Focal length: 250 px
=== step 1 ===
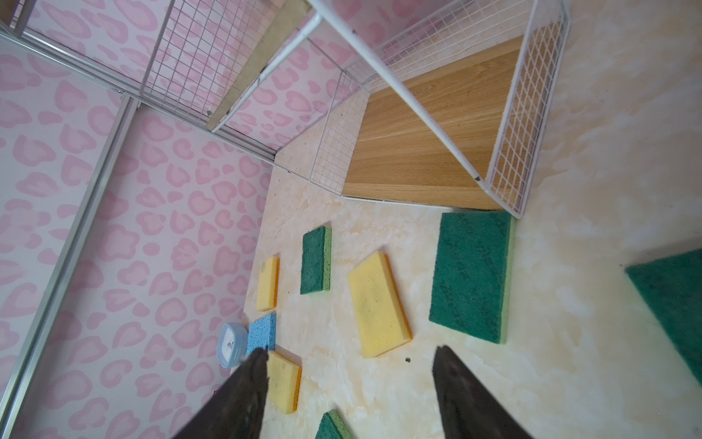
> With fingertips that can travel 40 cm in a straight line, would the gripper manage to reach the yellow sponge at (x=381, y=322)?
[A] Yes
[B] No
A
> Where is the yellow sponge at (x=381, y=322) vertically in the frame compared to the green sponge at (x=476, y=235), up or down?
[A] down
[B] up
A
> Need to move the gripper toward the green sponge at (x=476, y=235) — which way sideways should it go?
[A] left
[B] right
B
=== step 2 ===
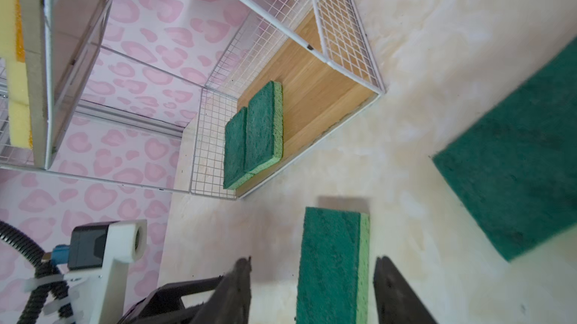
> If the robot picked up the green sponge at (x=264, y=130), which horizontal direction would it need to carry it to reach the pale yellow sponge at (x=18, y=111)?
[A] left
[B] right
A
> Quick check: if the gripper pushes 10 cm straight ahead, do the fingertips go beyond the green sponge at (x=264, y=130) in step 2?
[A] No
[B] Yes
A
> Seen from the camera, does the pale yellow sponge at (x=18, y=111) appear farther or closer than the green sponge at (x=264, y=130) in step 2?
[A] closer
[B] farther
A
